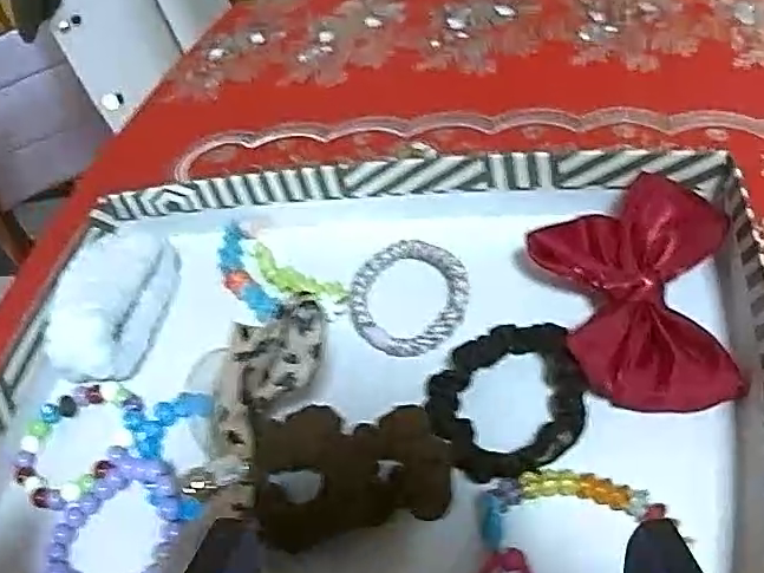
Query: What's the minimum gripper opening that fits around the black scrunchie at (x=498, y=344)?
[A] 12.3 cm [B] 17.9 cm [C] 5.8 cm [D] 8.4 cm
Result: C
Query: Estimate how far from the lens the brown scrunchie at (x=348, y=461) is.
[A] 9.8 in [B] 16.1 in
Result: A
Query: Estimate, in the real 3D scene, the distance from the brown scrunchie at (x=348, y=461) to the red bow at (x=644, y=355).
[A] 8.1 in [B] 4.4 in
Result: B
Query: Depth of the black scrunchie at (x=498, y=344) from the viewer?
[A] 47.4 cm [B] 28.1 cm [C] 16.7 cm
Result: B
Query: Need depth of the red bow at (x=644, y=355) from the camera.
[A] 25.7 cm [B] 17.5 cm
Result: A
